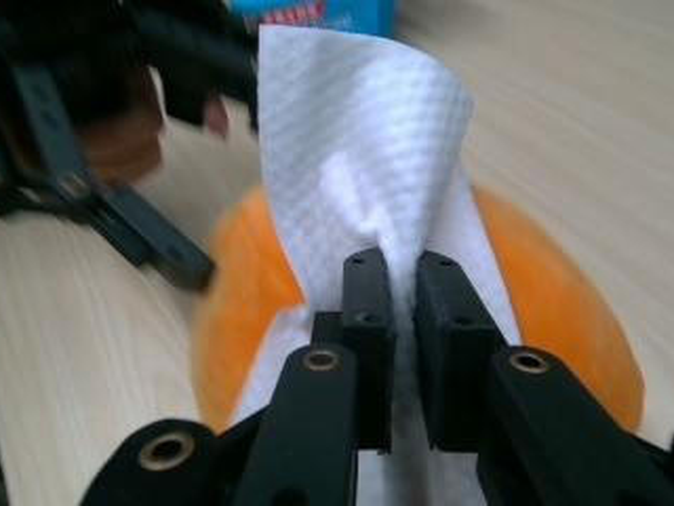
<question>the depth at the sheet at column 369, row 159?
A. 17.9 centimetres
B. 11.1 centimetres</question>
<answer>B</answer>
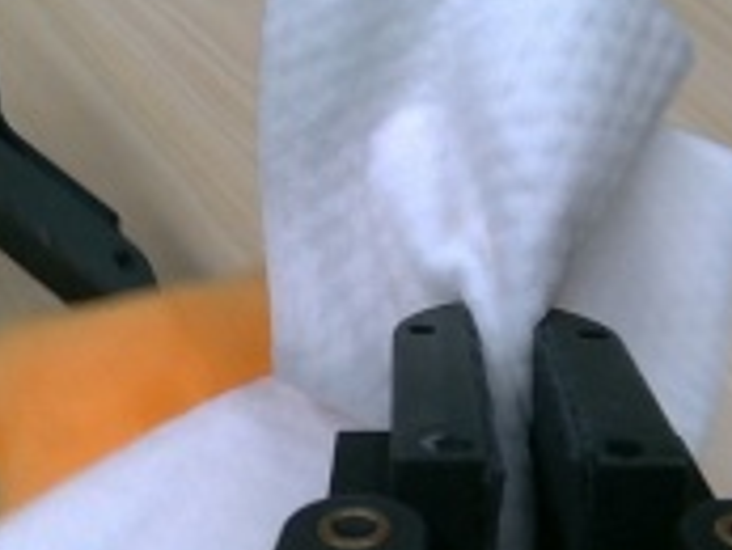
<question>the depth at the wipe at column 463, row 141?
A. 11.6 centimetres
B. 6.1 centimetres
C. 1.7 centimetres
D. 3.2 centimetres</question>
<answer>A</answer>
